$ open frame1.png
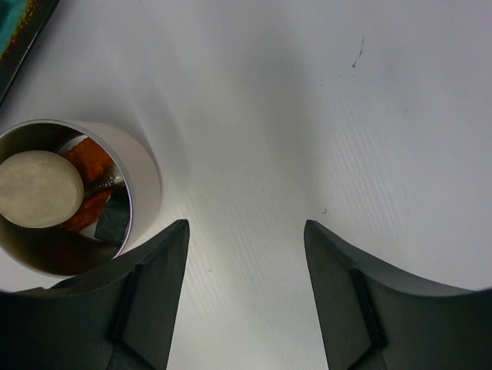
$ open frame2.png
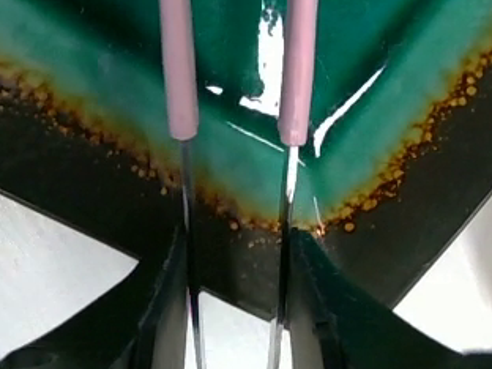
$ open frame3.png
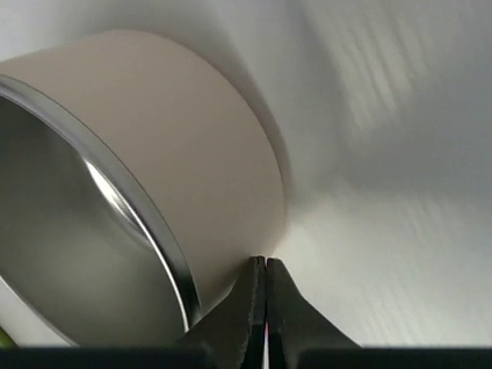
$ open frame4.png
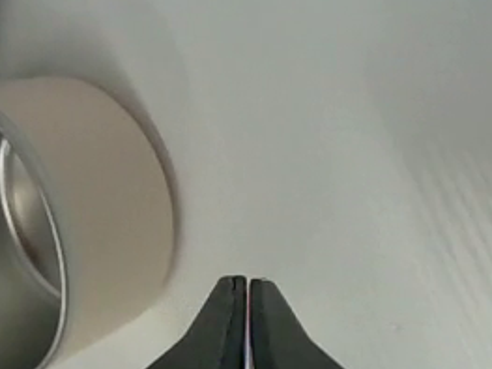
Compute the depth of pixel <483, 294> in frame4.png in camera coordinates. 230 mm.
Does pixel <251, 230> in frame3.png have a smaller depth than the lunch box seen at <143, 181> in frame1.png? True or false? True.
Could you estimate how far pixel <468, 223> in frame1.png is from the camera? 254 mm.
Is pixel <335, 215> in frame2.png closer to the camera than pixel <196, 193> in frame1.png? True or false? True.
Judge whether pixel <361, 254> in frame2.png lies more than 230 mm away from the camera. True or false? False.
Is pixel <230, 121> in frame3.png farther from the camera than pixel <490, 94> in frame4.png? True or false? False.
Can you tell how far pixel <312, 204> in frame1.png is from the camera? 261 mm.
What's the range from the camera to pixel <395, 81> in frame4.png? 231 mm.
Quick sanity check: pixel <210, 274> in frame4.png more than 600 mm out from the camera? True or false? False.
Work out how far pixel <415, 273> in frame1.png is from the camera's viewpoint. 267 mm.
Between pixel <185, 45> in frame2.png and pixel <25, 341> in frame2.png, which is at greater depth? Pixel <25, 341> in frame2.png.
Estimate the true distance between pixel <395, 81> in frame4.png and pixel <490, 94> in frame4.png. 30 mm.
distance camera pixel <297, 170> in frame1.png 256 mm.
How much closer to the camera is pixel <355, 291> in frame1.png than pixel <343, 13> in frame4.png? 156 mm.
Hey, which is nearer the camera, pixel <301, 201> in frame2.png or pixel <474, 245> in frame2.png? Pixel <301, 201> in frame2.png.
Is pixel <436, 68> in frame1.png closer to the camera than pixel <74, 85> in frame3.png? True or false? False.
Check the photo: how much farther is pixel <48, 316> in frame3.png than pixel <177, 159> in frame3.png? 62 mm.
